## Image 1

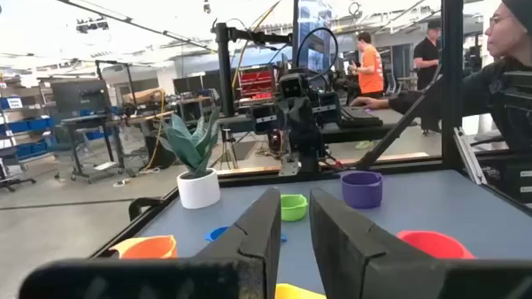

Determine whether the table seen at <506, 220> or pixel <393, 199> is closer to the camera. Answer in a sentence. The table seen at <506, 220> is closer to the camera.
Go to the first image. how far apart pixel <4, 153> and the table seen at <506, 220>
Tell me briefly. Around 604 centimetres, point to point.
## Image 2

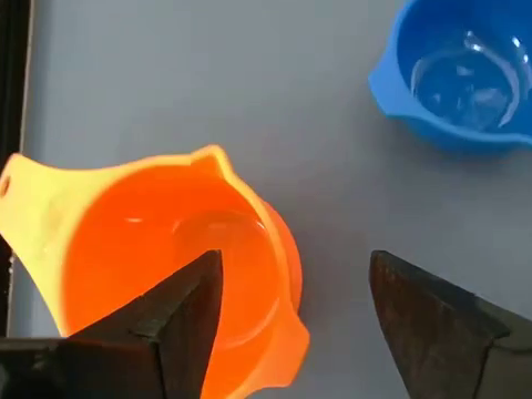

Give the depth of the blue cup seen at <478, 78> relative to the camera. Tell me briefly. Close to 13 centimetres.
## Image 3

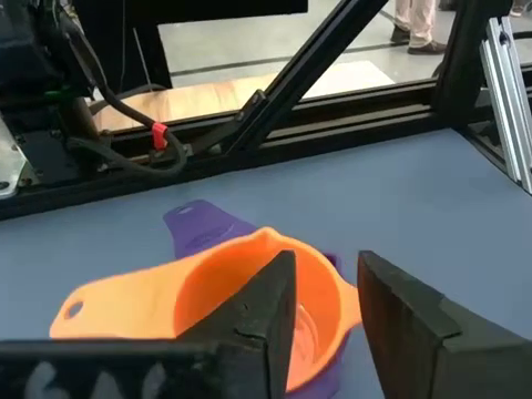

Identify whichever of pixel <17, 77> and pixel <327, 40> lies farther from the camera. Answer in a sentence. It would be pixel <327, 40>.
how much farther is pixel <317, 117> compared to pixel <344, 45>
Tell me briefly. Roughly 9 centimetres farther from the camera.
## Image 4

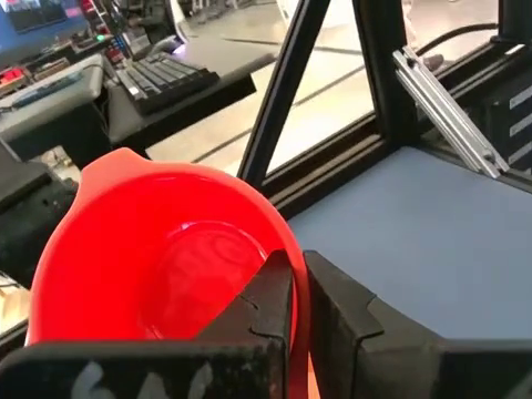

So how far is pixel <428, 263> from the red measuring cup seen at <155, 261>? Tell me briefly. About 22 centimetres, straight-line.
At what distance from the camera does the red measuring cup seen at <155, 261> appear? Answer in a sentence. It's roughly 13 centimetres from the lens.
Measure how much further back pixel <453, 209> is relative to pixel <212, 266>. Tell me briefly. 18 centimetres.
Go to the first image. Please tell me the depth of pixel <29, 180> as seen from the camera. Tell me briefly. Approximately 468 centimetres.
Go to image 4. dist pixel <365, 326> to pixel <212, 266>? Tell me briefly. Roughly 8 centimetres in a straight line.
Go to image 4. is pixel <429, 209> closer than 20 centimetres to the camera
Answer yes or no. no
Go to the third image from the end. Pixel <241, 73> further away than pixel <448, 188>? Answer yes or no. yes
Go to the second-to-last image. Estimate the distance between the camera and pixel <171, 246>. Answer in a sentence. The camera is 26 centimetres from pixel <171, 246>.
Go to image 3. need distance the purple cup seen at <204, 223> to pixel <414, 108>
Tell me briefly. Looks like 24 centimetres.
